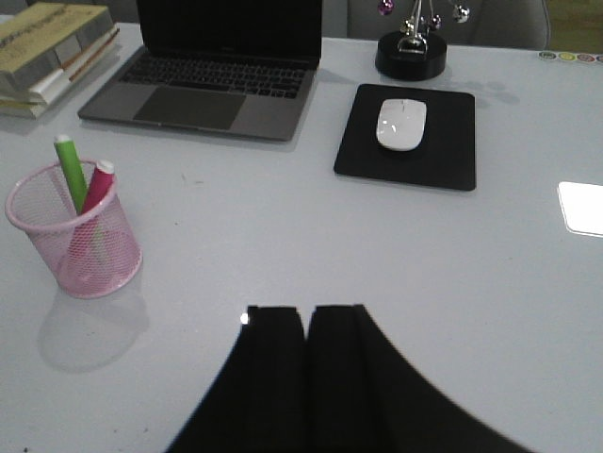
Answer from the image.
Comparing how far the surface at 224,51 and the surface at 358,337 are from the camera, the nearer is the surface at 358,337.
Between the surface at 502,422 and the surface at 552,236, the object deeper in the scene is the surface at 552,236.
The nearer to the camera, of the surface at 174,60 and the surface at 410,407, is the surface at 410,407.
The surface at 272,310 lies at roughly 11.4 cm from the camera.
